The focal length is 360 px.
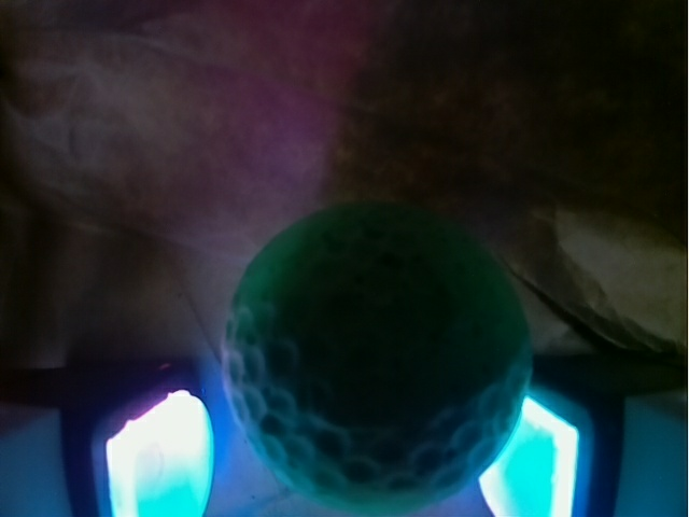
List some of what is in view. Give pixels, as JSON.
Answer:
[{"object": "green ball", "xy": [377, 357]}]

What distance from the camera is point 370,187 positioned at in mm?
68

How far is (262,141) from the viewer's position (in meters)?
0.068
